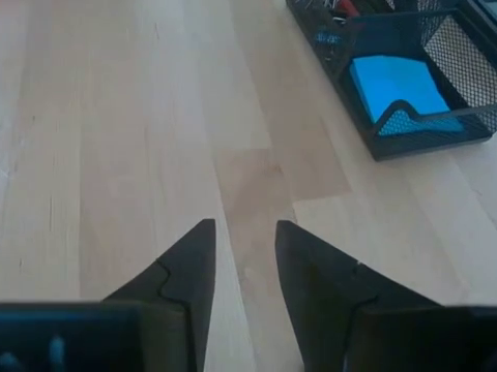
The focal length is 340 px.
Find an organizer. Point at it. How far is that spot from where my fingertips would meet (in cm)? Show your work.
Where the fingertips would meet: at (248, 242), depth ≈ 10.9 cm
Organizer: at (488, 92), depth ≈ 26.3 cm
Ahead = object depth − fingertip depth = 26.3 − 10.9 = 15.4 cm
Right of the fingertips ≈ 20.4 cm
Down from the fingertips ≈ -9.2 cm
Total distance = √(ahead² + right² + down²) = √(15.4² + 20.4² + (-9.2)²) = 27.2 cm
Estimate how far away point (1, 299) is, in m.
0.189
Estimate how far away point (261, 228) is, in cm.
22.3
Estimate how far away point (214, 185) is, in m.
0.236
